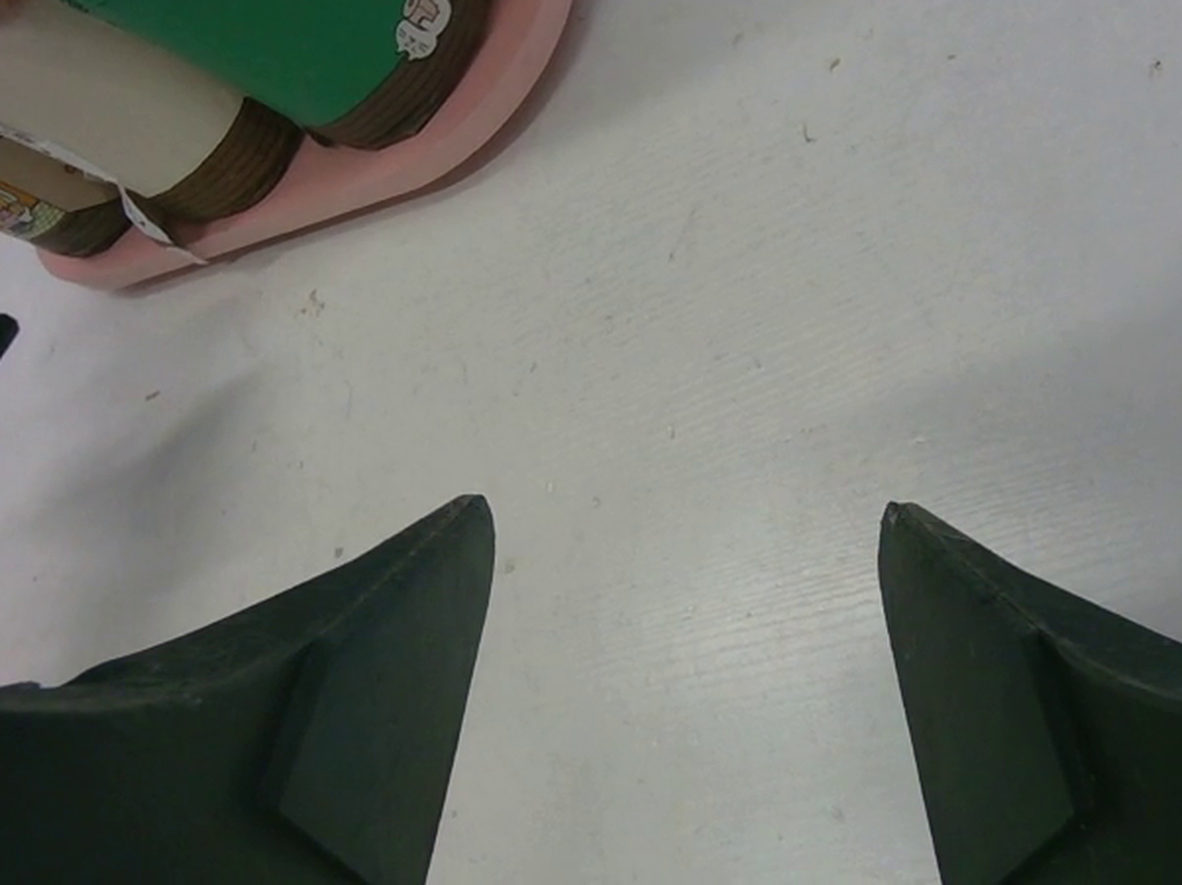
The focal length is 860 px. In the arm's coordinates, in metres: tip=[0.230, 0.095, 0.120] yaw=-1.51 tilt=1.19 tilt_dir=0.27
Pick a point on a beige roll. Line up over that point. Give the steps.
Beige roll: pixel (55, 79)
Going straight down, the gripper lands at: (876, 570)
Error right in the picture ≈ -0.278 m
Error up in the picture ≈ 0.188 m
Picture right, in the arm's axes = (cos(yaw), sin(yaw)) = (cos(-1.51), sin(-1.51)) = (0.061, -0.998)
Picture up, in the arm's axes = (-sin(yaw), cos(yaw)) = (0.998, 0.061)
Move = error right * picture right + error up * picture up = -0.278 * (0.061, -0.998) + 0.188 * (0.998, 0.061) = (0.171, 0.289) m
Goal = tip + move = (0.230, 0.095) + (0.171, 0.289) = (0.401, 0.384) m
Distance to move = sqrt(0.171^2 + 0.289^2) = 0.336 m
Lined up to begin with (within 0.02 m)? 0.336 >= 0.02, so no
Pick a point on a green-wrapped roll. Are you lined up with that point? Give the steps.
Green-wrapped roll: pixel (340, 30)
Going straight down, the gripper lands at: (876, 570)
Error right in the picture ≈ -0.170 m
Error up in the picture ≈ 0.199 m
Picture right, in the arm's axes = (cos(yaw), sin(yaw)) = (cos(-1.51), sin(-1.51)) = (0.061, -0.998)
Picture up, in the arm's axes = (-sin(yaw), cos(yaw)) = (0.998, 0.061)
Move = error right * picture right + error up * picture up = -0.170 * (0.061, -0.998) + 0.199 * (0.998, 0.061) = (0.188, 0.182) m
Goal = tip + move = (0.230, 0.095) + (0.188, 0.182) = (0.418, 0.277) m
Distance to move = sqrt(0.188^2 + 0.182^2) = 0.262 m
Lined up (within 0.02 m)? 0.262 >= 0.02, so no
